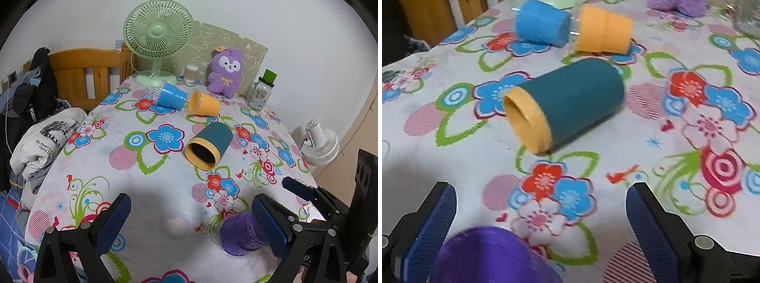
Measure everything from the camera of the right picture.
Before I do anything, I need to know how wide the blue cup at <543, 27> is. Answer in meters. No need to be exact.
0.08
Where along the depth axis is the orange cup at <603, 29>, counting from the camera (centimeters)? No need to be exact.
34
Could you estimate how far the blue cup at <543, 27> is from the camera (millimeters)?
389
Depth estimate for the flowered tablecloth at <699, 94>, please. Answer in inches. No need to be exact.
11
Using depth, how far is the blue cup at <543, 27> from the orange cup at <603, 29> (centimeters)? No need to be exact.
9
